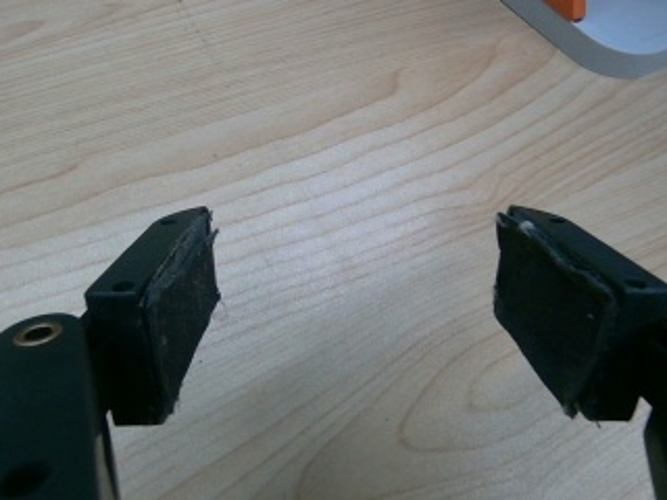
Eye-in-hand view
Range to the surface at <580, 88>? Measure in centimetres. Somewhere near 19.6 cm.
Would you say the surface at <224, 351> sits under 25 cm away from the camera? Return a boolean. true
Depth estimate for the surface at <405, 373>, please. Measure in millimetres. I'd say 127 mm.
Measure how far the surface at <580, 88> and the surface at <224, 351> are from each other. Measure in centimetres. Around 18.3 cm.
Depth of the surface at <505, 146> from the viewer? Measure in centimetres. The depth is 17.6 cm.
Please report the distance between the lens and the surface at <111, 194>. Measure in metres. About 0.154 m.
